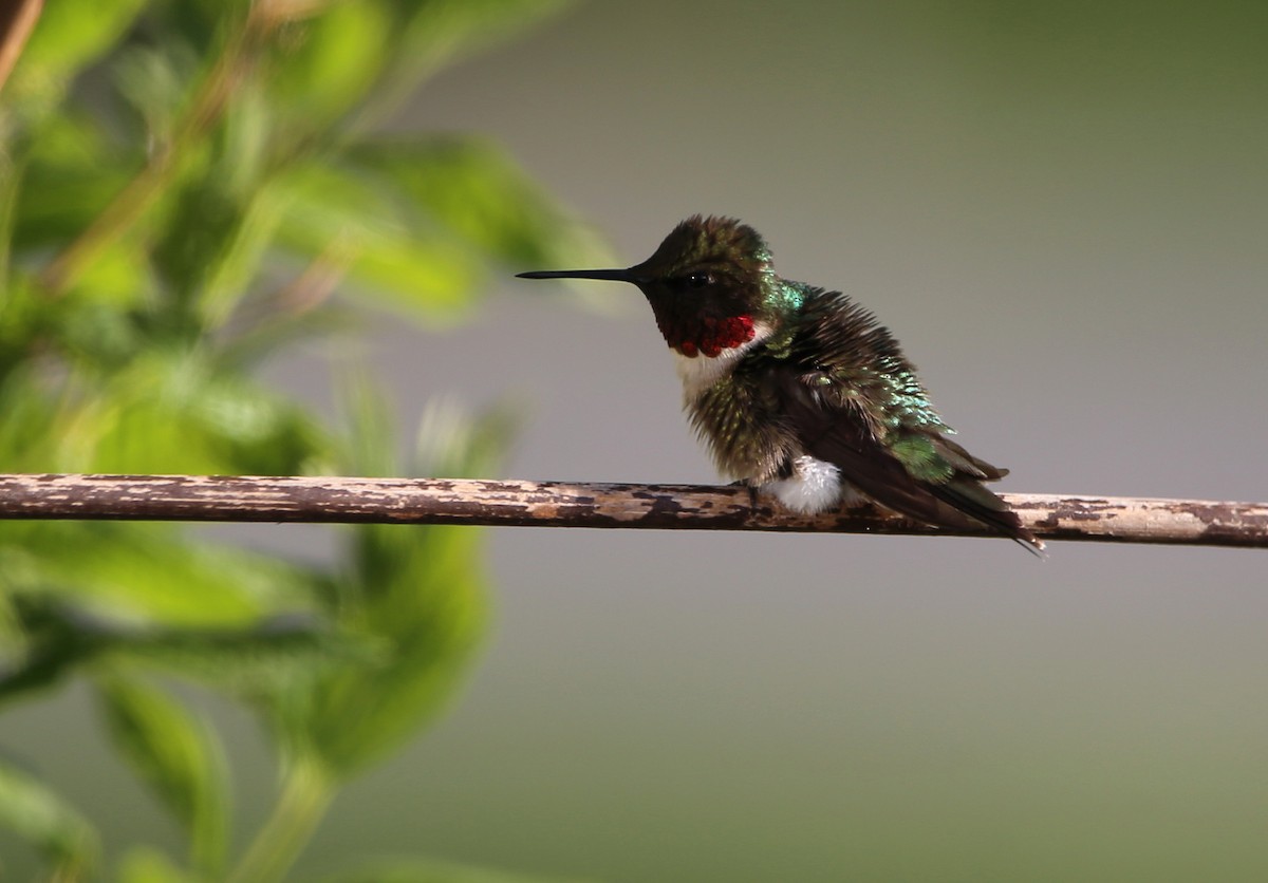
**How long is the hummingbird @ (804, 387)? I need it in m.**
Approx. 0.088 meters

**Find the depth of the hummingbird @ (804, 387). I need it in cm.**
Approx. 30.9 centimeters

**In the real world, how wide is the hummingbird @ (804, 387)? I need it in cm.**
Approx. 3.2 centimeters

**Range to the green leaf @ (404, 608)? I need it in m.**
Approx. 0.287 meters

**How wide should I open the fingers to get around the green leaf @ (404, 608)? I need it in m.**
Approx. 0.021 meters

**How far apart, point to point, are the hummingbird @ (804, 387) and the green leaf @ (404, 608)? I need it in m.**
Approx. 0.068 meters

